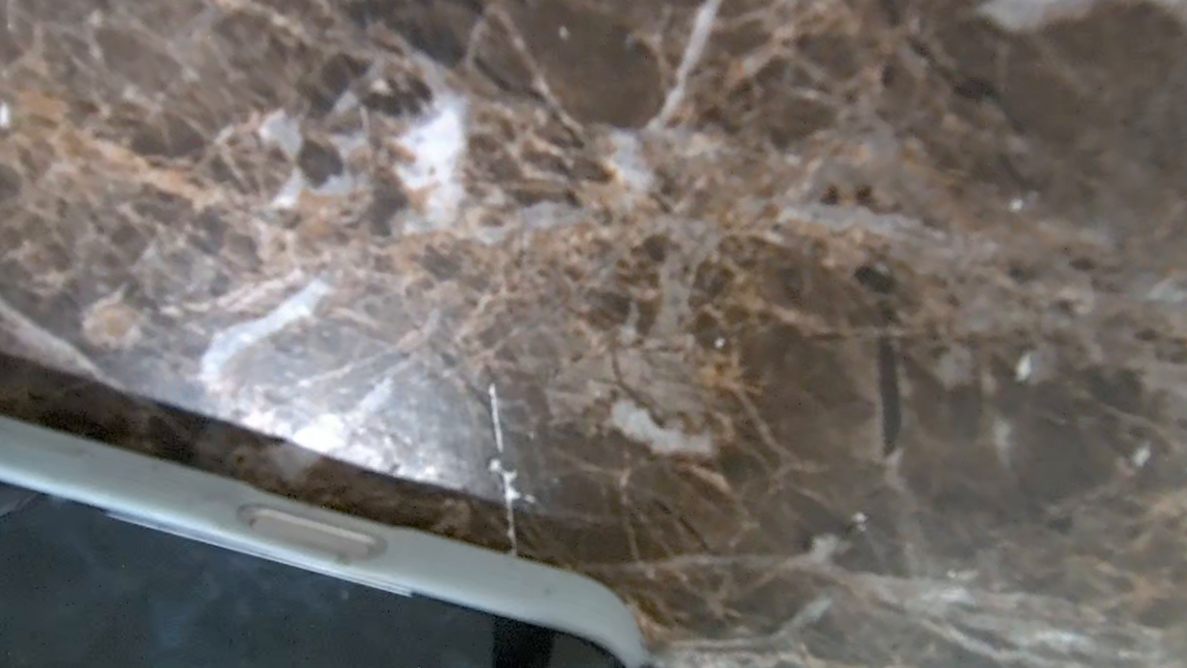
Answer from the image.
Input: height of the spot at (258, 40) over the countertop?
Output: Its height is 0.0cm.
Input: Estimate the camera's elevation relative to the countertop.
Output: The camera is at 8.5cm.
